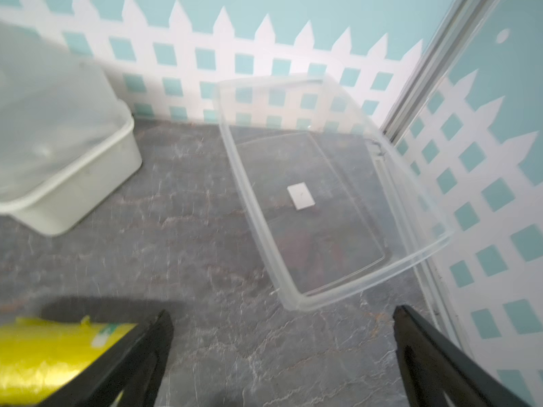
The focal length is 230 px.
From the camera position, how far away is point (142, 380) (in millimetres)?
83

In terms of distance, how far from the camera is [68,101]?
0.230 metres

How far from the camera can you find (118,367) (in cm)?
6.5

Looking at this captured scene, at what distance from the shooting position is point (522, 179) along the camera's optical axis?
239 millimetres

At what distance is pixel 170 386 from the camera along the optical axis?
0.221 metres

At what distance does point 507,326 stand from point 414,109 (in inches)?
12.91

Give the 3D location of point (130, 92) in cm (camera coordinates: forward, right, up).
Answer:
(40.2, -24.4, 18.1)

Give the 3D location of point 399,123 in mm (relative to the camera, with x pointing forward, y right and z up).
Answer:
(438, 254, 147)

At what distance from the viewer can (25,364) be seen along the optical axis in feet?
0.589

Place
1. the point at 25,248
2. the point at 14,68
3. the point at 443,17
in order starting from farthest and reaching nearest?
the point at 443,17, the point at 25,248, the point at 14,68

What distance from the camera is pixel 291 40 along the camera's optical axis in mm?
349

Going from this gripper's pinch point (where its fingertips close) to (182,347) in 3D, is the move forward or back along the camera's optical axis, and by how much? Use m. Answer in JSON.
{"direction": "forward", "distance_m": 0.141}

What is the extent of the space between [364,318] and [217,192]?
25.0 cm

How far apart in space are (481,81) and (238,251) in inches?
14.94

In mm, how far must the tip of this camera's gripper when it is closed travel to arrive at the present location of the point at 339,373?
198

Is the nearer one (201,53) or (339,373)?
(339,373)

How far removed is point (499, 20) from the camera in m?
0.262

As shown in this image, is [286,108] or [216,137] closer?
[216,137]

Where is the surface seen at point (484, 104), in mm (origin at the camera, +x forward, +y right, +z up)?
(281, 276, 119)

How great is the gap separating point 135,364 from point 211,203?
263 millimetres

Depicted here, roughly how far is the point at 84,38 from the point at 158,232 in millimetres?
296

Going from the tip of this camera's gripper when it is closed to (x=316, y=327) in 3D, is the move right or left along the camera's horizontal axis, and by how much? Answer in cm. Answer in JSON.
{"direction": "right", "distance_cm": 4.8}

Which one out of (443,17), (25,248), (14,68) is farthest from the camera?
(443,17)

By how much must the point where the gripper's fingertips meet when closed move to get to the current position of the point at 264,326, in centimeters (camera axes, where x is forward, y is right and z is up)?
(15.9, -1.2, -7.8)

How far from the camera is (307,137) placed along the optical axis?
43.4cm

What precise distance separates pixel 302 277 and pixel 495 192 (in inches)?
10.02

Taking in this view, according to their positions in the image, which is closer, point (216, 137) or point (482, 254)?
point (482, 254)
